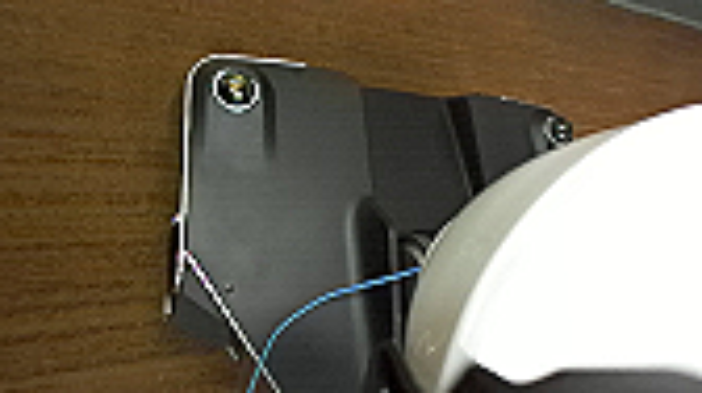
The depth at pixel [68, 110] is 0.53 m.
From where the picture was taken, pixel [340, 370] is about 0.41 m away.
Pixel [440, 252] is at a depth of 0.13 m.
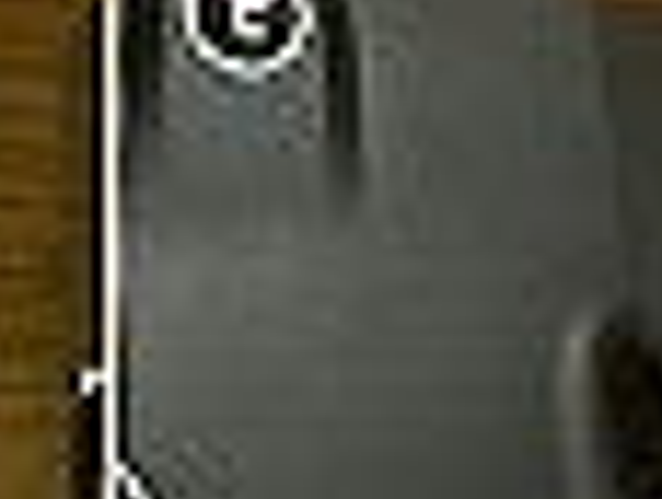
The depth at pixel [203, 295] is 0.45 m.
From where the picture was taken, pixel [121, 133] is about 0.47 m away.
Pixel [563, 458] is at a depth of 0.43 m.
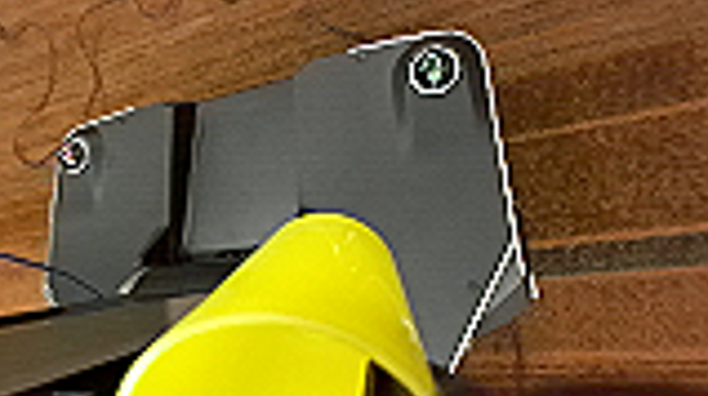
The depth at the yellow bowl near [296, 322] is 0.09 m.
From where the picture was taken, pixel [590, 202] is about 0.62 m away.
Pixel [416, 269] is at a depth of 0.41 m.
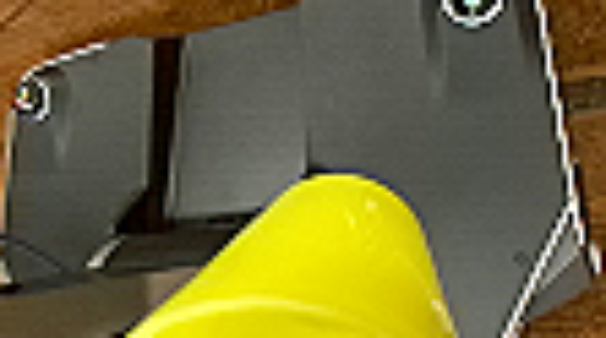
The depth at pixel [237, 117] is 0.56 m.
From where the picture was taken, pixel [237, 324] is about 0.13 m away.
Pixel [128, 160] is at a depth of 0.59 m.
